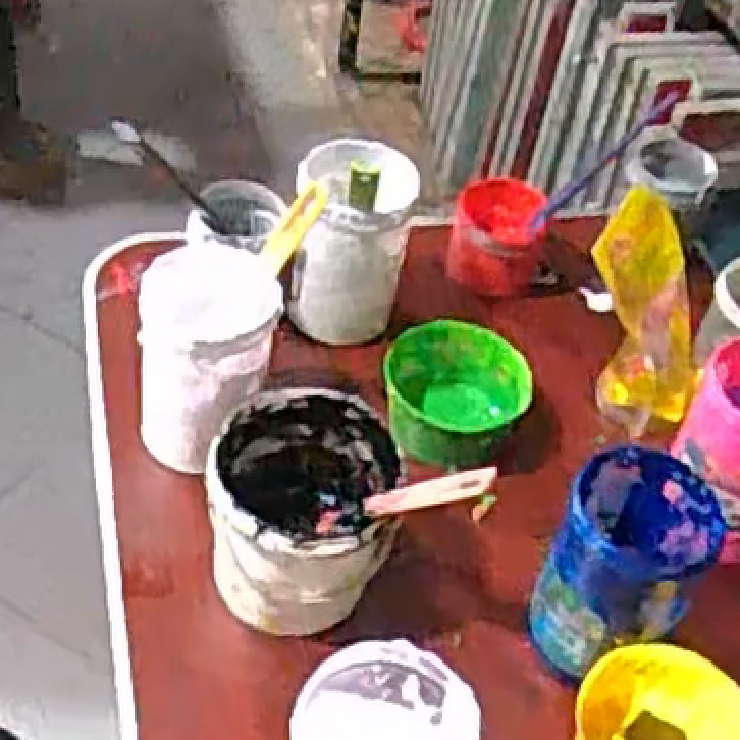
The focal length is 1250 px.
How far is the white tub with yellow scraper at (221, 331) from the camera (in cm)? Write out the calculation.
Opposite edges: (301, 194), (201, 474)
Real size ≈ 21.7 cm
Size in pixels = sqrt((301 - 201)^2 + (474 - 194)^2) = 297 px
Depth = focal length * real size / size in pixels = 1250 * 21.7 / 297 = 91.3 cm
